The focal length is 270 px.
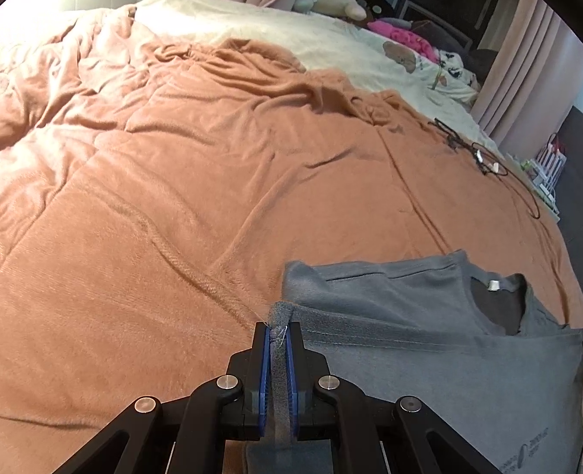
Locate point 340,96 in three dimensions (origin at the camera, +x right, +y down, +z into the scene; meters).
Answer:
(0.081, -0.227, 0.383)

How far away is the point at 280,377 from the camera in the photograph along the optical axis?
0.363 ft

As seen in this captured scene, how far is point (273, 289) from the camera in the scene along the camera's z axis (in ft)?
0.62

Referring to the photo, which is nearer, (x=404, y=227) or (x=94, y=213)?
(x=94, y=213)

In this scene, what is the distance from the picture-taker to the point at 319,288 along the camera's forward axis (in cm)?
17.9

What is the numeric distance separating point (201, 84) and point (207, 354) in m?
0.40

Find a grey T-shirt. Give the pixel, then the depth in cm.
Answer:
(445, 376), 16.2 cm

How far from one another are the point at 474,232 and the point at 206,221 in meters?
0.36

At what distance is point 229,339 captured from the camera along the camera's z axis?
0.513ft

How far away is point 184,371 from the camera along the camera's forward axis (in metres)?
0.13

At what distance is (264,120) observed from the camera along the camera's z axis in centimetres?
33.3

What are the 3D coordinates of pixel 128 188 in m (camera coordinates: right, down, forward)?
(-0.154, -0.050, 0.217)

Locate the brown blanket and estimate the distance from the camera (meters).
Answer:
[187,203], 0.225 meters

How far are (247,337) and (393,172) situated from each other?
0.987ft

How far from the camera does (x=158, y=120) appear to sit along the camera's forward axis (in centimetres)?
29.2

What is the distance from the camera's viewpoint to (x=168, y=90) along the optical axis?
0.33m

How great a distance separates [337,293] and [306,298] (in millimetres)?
28

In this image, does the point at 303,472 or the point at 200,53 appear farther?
the point at 200,53
